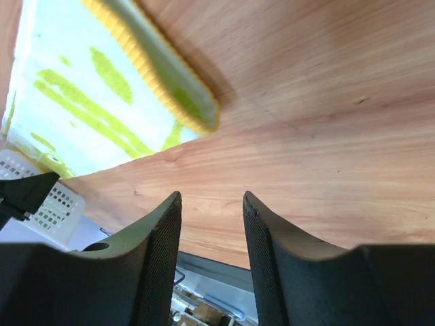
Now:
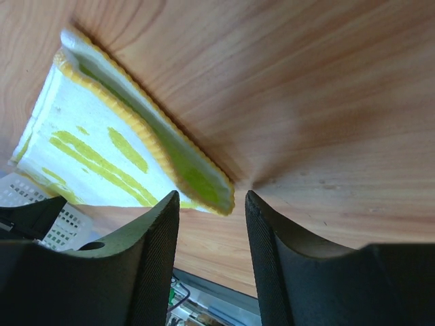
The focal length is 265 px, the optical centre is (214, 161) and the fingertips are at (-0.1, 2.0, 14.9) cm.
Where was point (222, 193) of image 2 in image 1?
[205, 111]
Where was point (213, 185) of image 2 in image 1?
[198, 107]
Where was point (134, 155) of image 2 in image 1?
[118, 81]
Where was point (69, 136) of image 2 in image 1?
[53, 75]
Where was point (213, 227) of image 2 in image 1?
[202, 176]
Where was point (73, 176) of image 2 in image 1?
[61, 137]
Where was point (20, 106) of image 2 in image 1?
[2, 51]
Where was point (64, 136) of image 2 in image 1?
[48, 77]
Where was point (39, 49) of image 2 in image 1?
out of view
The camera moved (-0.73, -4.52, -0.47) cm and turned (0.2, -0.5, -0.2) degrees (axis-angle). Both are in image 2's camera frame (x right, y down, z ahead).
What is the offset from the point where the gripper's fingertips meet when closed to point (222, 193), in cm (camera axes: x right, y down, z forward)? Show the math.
Same point in image 1: (205, 111)
Lens distortion: small
Without the rotation = (205, 111) rotated by (-0.2, 0.5, 0.2) degrees = (207, 112)
Shift in y = 112 - 193 = -81 px
Pixels from centre = 112 - 161 = -49 px
Depth = (focal length × move down - pixels from centre × move ahead) / shift = (265 × (-4.52) - (-49) × (-0.47)) / (-81) = (-1197.8 - 23.03) / (-81) = -1220.83 / (-81) = 15.1 cm
Right of the camera = (x - centre x) × depth / focal length = (222 - 214) × 15.1 / 265 = 0.5 cm
Down from the camera = (y - centre y) × depth / focal length = (193 - 161) × 15.1 / 265 = 1.8 cm
From the fingertips = (right, down, depth) - fingertips = (0.5, 1.8, 15.1) - (-0.1, 2.0, 14.9) = (0.6, -0.2, 0.2) cm
Would closing now pinch that exact spot? yes
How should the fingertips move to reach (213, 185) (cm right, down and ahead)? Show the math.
Same point in image 1: (198, 107)
Lens distortion: small
Without the rotation = (198, 107) rotated by (-0.2, 0.5, 0.2) degrees = (201, 108)
Shift in y = 108 - 185 = -77 px
Pixels from centre = 108 - 161 = -53 px
Depth = (focal length × move down - pixels from centre × move ahead) / shift = (265 × (-4.52) - (-53) × (-0.47)) / (-77) = (-1197.8 - 24.91) / (-77) = -1222.71 / (-77) = 15.9 cm
Right of the camera = (x - centre x) × depth / focal length = (213 - 214) × 15.9 / 265 = -0.1 cm
Down from the camera = (y - centre y) × depth / focal length = (185 - 161) × 15.9 / 265 = 1.4 cm
From the fingertips = (right, down, depth) - fingertips = (-0.1, 1.4, 15.9) - (-0.1, 2.0, 14.9) = (0.0, -0.6, 1.0) cm
Would closing now pinch that exact spot? maybe
